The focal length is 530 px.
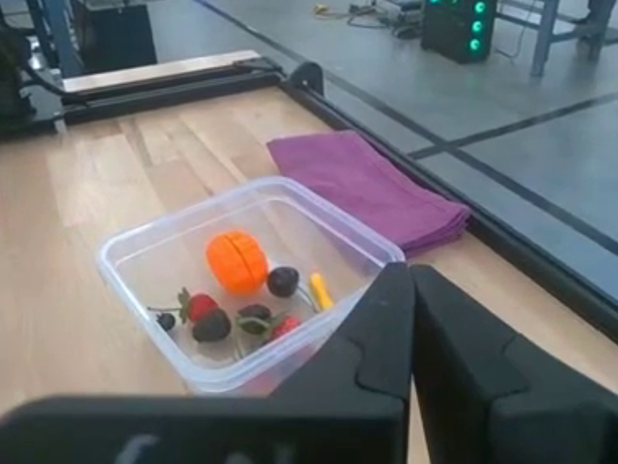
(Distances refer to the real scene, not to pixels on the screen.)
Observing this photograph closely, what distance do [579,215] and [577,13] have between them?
7.404 feet

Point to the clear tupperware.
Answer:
(249, 299)

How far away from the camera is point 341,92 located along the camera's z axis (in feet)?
9.939

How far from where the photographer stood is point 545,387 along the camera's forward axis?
59 millimetres

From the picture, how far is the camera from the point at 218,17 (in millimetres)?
4289

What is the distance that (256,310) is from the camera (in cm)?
41.4

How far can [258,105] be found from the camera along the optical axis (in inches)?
30.20

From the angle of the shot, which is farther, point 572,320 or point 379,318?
point 572,320

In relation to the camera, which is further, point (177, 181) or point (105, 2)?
point (105, 2)

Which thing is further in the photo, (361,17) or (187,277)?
(361,17)

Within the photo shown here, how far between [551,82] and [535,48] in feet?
1.409

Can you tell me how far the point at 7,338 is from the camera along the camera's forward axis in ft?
1.391

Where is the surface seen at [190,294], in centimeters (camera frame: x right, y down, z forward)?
(-9.2, 4.9, 43.5)

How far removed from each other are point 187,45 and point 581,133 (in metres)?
2.653

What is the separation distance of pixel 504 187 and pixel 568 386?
2.267 metres

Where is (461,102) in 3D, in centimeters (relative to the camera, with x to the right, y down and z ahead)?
(86.0, -72.8, 288.6)

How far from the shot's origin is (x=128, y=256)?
402 millimetres

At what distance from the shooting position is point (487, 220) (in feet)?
1.606
